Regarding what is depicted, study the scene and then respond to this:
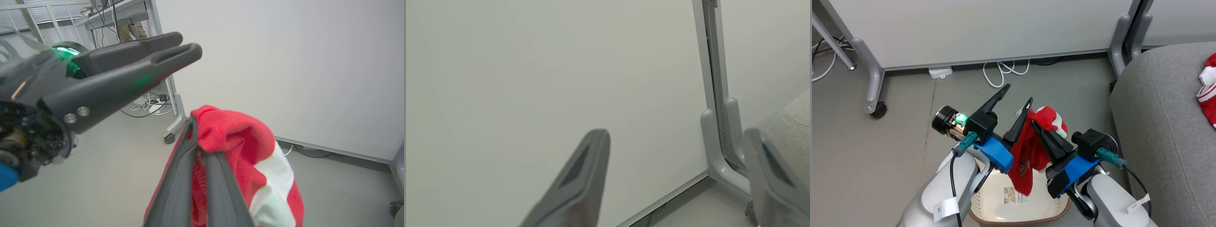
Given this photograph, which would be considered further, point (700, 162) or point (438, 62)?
point (700, 162)

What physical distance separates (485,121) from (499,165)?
0.262 ft

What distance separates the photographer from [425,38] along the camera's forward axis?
1.773 feet

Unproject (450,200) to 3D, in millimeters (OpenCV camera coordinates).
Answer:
(-246, 141, 618)

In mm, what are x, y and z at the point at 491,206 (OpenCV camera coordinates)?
(-194, 159, 648)

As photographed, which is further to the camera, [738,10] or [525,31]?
[738,10]

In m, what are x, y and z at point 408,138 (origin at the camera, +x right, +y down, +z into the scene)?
(-0.283, 0.037, 0.568)

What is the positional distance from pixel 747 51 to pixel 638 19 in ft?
1.015

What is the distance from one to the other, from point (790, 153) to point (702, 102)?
1.026ft

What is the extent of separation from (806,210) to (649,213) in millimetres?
855

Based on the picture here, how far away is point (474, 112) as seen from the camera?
593mm

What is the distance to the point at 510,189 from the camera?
0.653 m

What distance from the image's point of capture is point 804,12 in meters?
0.836

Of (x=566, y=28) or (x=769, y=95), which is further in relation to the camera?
(x=769, y=95)

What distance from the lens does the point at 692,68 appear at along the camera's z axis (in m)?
0.746

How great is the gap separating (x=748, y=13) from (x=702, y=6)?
5.40 inches

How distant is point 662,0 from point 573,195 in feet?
2.105

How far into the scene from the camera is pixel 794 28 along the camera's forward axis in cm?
83.8

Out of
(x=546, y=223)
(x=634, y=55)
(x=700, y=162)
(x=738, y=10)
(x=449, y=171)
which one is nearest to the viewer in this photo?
(x=546, y=223)

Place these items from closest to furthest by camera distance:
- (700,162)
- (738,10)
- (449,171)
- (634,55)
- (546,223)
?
(546,223) → (449,171) → (634,55) → (738,10) → (700,162)

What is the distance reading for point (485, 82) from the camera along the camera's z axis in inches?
23.11

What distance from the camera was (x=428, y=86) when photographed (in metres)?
0.559

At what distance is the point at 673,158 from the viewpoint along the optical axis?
31.35 inches
